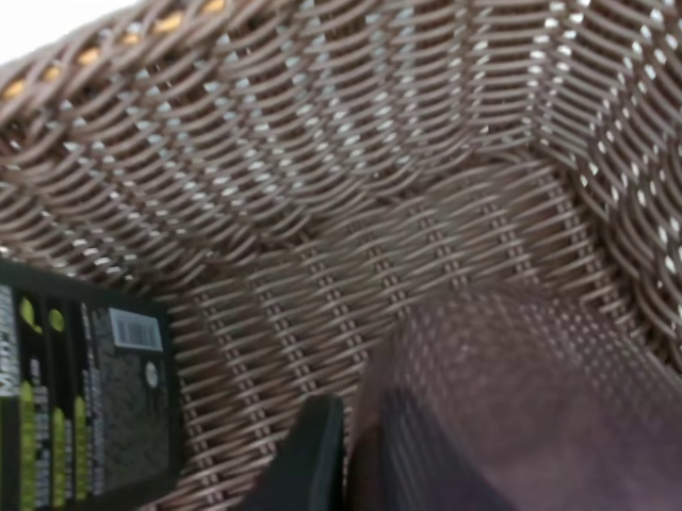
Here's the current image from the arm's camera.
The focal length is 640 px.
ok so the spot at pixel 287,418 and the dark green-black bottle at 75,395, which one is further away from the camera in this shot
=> From the camera's viewpoint, the farther of the spot at pixel 287,418 and the dark green-black bottle at 75,395 is the spot at pixel 287,418.
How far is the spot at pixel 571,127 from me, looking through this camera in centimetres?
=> The spot at pixel 571,127 lies at roughly 20.5 cm from the camera.
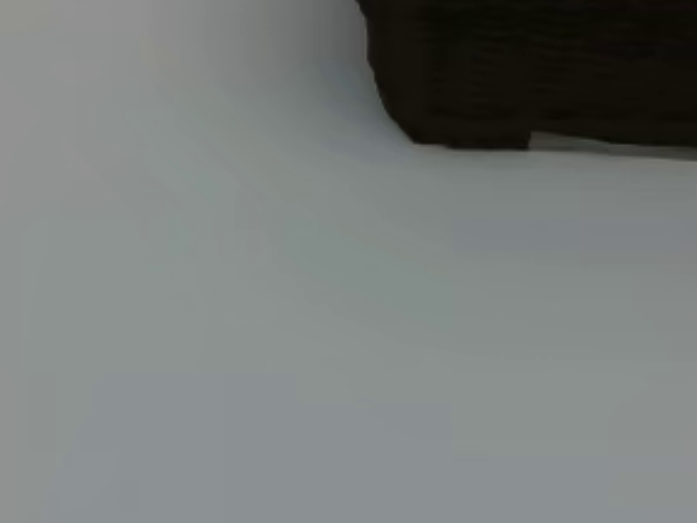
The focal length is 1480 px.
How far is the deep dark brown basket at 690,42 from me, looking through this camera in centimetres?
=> The deep dark brown basket at 690,42 lies at roughly 49.3 cm from the camera.
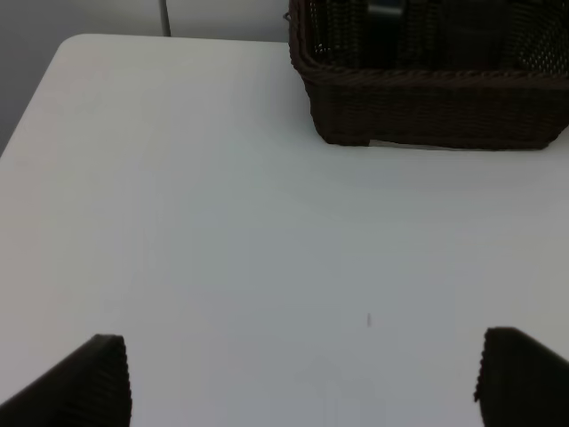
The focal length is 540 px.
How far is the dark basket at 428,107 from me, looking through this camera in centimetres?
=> The dark basket at 428,107 lies at roughly 48.5 cm from the camera.
